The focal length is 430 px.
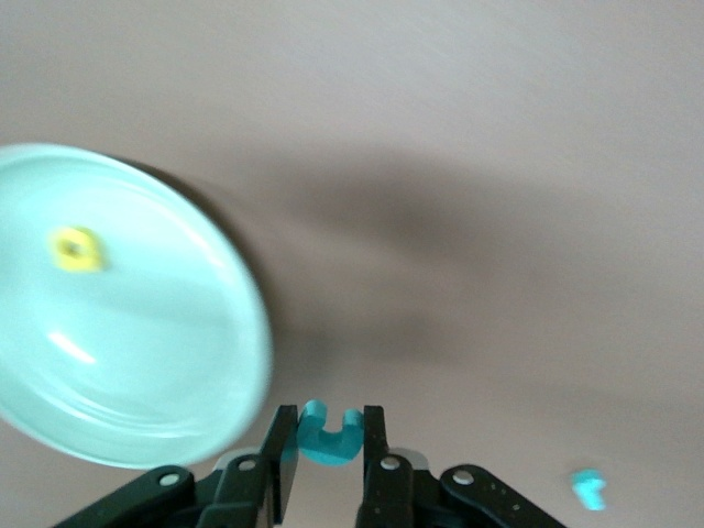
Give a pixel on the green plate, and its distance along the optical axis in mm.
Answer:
[166, 375], 269 mm

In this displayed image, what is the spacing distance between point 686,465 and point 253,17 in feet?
1.153

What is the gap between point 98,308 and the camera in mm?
259

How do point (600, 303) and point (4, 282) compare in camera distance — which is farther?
point (4, 282)

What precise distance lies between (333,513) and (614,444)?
193 millimetres

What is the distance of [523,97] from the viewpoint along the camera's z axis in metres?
0.197

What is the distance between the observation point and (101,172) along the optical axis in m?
0.216

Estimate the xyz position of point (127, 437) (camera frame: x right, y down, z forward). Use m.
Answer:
(-0.150, 0.111, 0.278)

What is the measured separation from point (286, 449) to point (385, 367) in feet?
0.416

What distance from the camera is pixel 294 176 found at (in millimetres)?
221

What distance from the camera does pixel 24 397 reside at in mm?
273

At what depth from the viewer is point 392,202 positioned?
0.221m

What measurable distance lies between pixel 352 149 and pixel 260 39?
0.219 feet

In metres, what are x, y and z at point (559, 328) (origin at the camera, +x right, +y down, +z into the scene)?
(0.113, 0.033, 0.236)

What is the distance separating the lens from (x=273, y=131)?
21.5cm

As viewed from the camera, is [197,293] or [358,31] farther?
[197,293]

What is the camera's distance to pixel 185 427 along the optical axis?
27.0 cm

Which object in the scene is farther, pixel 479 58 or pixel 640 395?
pixel 640 395
